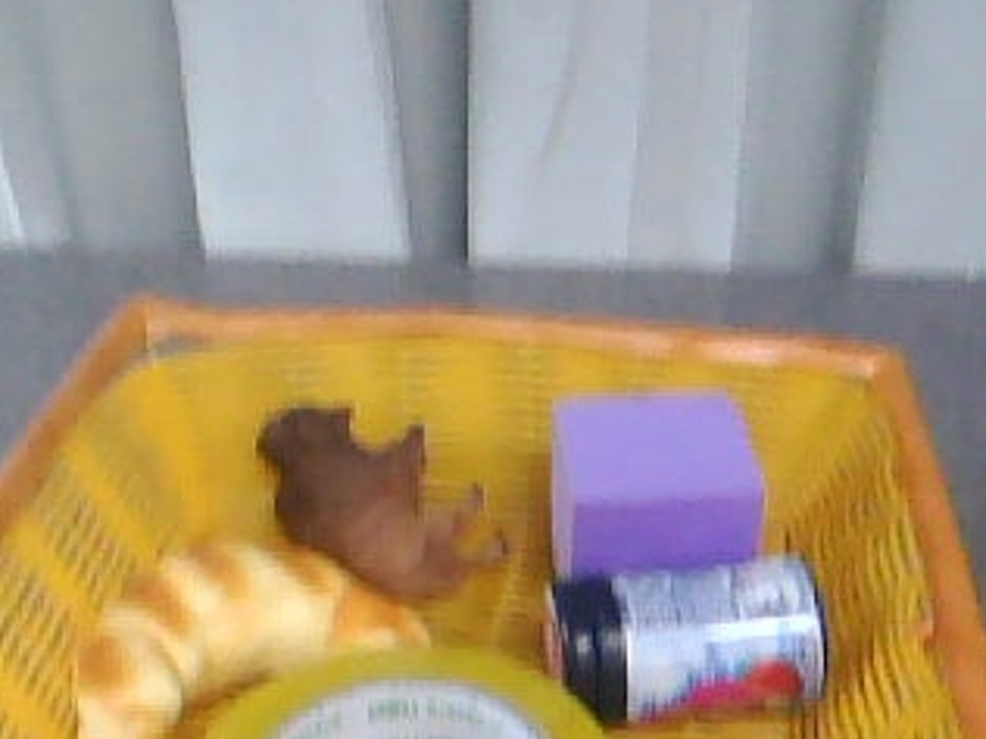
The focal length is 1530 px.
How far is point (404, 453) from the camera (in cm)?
52.2
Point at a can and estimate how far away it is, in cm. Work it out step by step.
Position in the image: (653, 643)
Edges: (546, 655), (826, 626)
Apparent size = √((826 − 546)² + (655 − 626)²) = 281 px
True size ≈ 8.1 cm
Distance = focal length × true size ÷ apparent size = 1530 × 8.1 ÷ 281 = 44.1 cm
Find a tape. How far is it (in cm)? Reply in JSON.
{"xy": [357, 731], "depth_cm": 42.0}
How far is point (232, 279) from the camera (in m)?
0.708
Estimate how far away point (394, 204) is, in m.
0.702
